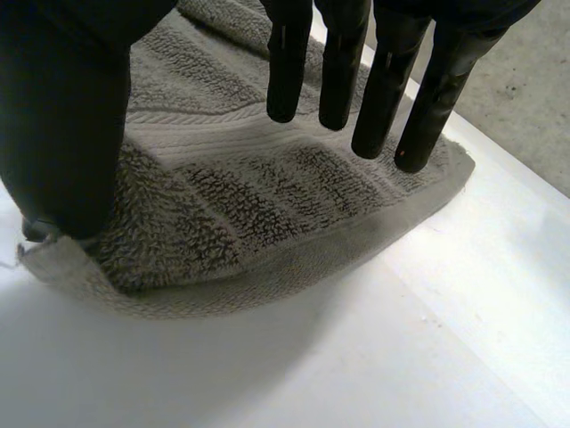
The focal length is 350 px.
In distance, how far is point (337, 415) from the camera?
0.10 m

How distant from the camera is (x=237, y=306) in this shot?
0.11m

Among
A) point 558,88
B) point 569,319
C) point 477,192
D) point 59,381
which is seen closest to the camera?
point 59,381

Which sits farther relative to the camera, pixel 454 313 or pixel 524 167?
pixel 524 167

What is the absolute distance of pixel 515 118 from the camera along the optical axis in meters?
0.57

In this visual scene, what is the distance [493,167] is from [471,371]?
0.36 metres

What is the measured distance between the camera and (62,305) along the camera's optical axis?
8.5 cm

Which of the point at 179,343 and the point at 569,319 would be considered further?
the point at 569,319

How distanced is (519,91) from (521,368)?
548mm

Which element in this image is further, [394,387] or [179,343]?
[394,387]

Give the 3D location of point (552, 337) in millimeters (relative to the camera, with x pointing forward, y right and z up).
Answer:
(191, 149, -69)

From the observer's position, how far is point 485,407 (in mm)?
129

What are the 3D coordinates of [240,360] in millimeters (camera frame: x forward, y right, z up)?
(97, -11, -41)

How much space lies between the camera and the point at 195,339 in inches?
3.73

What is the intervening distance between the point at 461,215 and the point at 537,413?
142mm

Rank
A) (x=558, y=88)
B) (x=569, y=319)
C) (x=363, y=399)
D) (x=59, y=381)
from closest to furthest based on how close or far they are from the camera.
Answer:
(x=59, y=381) < (x=363, y=399) < (x=569, y=319) < (x=558, y=88)

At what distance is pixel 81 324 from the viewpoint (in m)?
0.08

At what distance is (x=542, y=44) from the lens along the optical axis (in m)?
0.52

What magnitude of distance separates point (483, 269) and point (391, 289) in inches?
3.66

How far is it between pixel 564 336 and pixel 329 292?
0.16 m

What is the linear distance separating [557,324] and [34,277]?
25.8cm

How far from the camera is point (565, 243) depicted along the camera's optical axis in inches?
13.24

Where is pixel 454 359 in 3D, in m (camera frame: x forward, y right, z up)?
(0.139, 0.069, -0.060)
